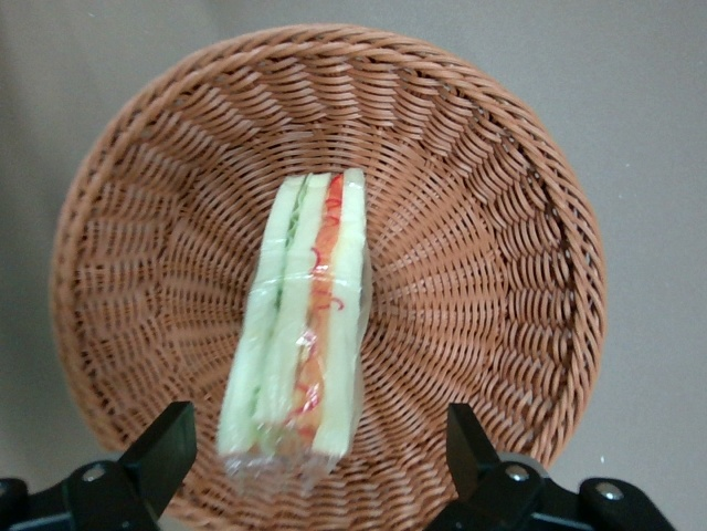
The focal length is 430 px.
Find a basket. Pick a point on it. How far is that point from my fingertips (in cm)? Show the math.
Where the fingertips would meet: at (324, 408), depth ≈ 16.3 cm
Basket: at (143, 199), depth ≈ 24.5 cm
Ahead = object depth − fingertip depth = 24.5 − 16.3 = 8.2 cm
Right of the fingertips ≈ -11.0 cm
Down from the fingertips ≈ -9.3 cm
Straight-line distance = √(ahead² + right² + down²) = √(8.2² + (-11.0)² + (-9.3)²) = 16.6 cm
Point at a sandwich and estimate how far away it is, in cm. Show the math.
Location: (298, 320)
Edges: (244, 314), (363, 340)
Span in pixels = √((363 − 244)² + (340 − 314)²) = 122 px
Physical span ≈ 5.3 cm
Distance from the camera = focal length × physical span ÷ span in pixels = 430 × 5.3 ÷ 122 = 18.7 cm
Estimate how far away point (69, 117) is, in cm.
26.8
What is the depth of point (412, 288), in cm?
26.0
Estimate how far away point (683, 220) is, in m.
0.26
